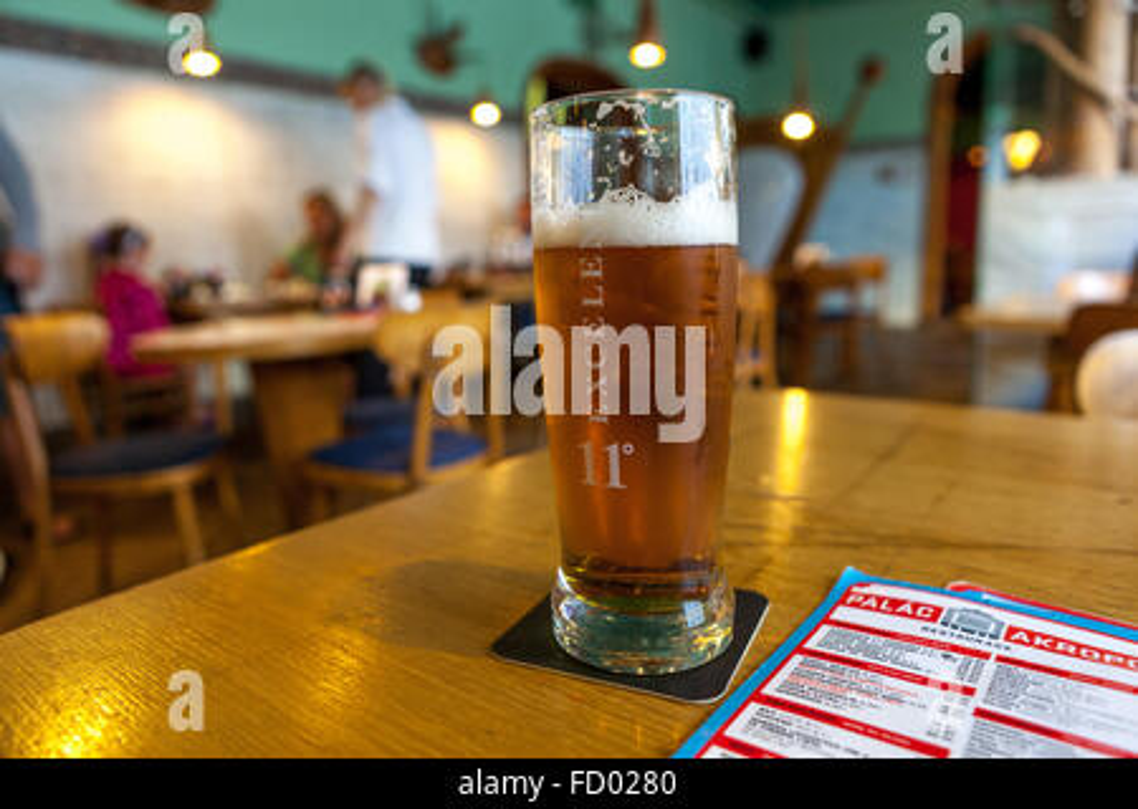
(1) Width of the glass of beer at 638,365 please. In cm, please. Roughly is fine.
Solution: 6 cm
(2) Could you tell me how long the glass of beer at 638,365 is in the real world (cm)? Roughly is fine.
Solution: 19 cm
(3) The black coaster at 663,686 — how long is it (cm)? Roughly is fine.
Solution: 8 cm
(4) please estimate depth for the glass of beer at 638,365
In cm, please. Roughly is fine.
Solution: 33 cm
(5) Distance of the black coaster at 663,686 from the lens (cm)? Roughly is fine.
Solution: 32 cm
